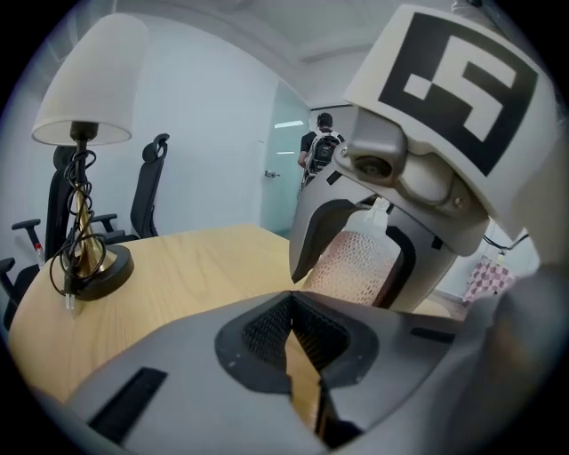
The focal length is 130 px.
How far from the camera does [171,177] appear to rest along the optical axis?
2.921 ft

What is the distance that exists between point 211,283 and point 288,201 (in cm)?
208.2

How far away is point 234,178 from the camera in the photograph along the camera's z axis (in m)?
1.370

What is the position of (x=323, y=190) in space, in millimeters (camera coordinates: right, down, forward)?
(32, -32, 112)

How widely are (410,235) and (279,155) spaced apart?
6.498ft

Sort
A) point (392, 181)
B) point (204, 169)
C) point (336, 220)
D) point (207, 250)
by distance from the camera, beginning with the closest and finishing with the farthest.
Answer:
1. point (392, 181)
2. point (336, 220)
3. point (207, 250)
4. point (204, 169)

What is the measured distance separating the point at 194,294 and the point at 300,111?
8.365ft

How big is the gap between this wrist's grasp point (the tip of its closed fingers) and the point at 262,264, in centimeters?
15.8

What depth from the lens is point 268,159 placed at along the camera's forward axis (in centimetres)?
165.0

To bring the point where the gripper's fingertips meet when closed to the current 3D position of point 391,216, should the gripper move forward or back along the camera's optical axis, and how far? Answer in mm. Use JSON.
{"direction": "back", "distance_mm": 25}

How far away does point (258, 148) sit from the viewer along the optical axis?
58.13 inches

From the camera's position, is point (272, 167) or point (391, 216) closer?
point (391, 216)

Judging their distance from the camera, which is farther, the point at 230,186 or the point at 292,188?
the point at 292,188

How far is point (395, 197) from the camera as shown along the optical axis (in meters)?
0.080

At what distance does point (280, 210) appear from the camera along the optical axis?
211.0cm

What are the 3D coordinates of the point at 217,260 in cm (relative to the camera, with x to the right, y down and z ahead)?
(-13.4, 6.5, 23.8)

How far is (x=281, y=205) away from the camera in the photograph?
2099 millimetres

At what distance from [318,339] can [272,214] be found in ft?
6.491

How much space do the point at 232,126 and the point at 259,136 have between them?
0.363 metres

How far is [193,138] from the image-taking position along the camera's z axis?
36.08 inches

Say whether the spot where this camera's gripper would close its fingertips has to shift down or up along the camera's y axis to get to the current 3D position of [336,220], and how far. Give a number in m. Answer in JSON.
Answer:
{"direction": "up", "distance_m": 0.060}

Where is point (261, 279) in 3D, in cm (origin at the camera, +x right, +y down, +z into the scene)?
(-4.2, 8.8, 21.3)

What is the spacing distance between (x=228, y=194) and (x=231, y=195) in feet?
0.133

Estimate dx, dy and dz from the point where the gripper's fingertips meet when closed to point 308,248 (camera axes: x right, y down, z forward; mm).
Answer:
(13, -33, 18)

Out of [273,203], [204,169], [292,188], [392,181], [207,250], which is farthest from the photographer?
[292,188]

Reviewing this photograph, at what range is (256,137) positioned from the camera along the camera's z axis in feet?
4.601
